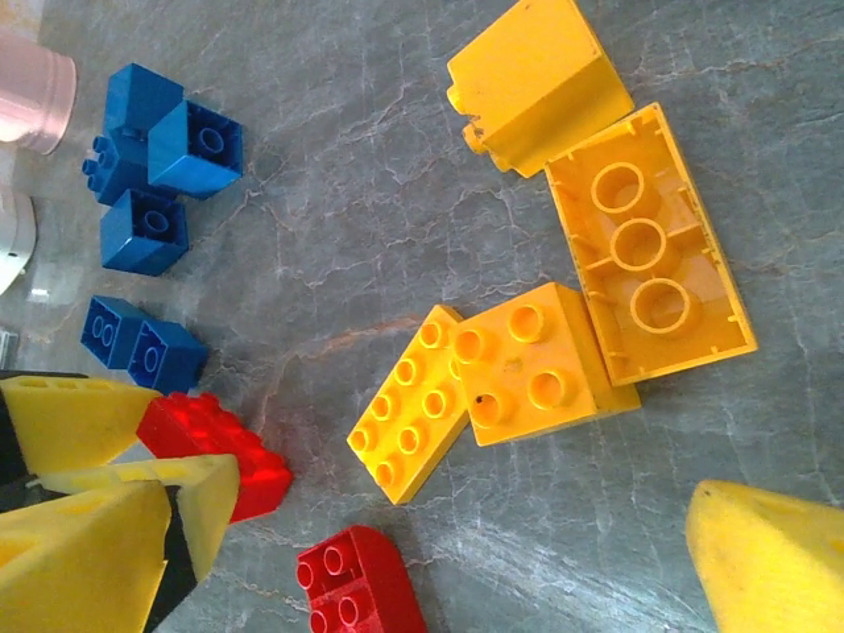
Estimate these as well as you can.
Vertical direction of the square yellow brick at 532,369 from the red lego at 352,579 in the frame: up
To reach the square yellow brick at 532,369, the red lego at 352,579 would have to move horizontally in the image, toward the right.
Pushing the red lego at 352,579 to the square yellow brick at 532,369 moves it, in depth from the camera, closer
